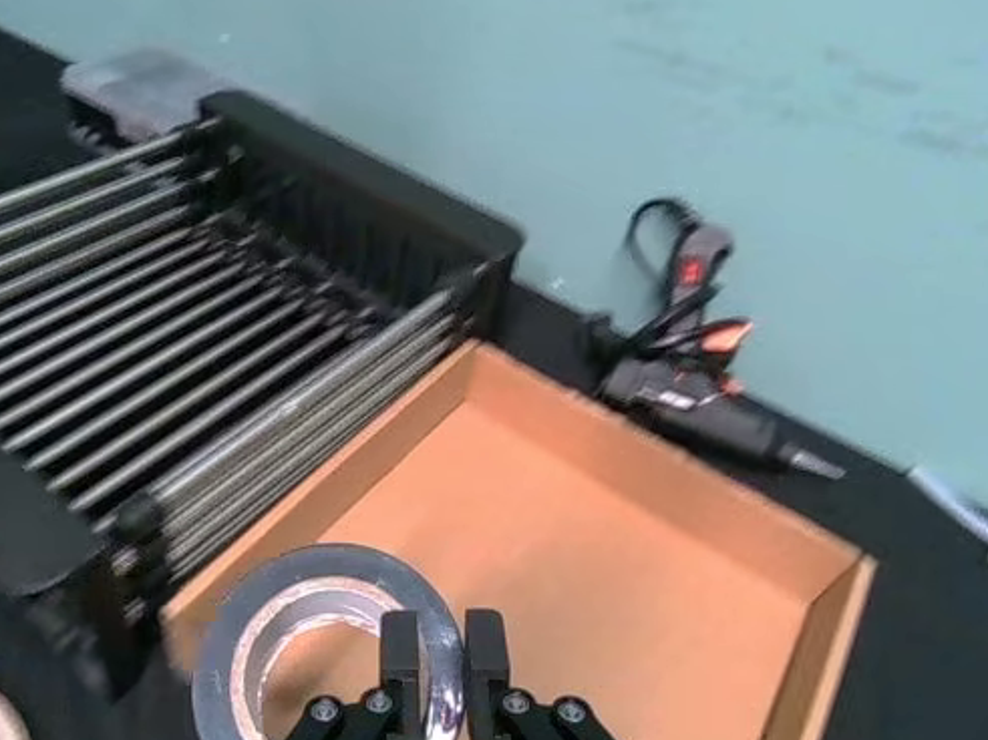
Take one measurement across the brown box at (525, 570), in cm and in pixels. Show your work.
Physical span ≈ 21.5 cm
Edge pixels: (291, 493), (839, 674)
Span in pixels = √((839 - 291)² + (674 - 493)²) = 577 px
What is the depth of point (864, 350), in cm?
40.2
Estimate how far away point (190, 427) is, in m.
0.366
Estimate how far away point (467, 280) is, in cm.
36.8
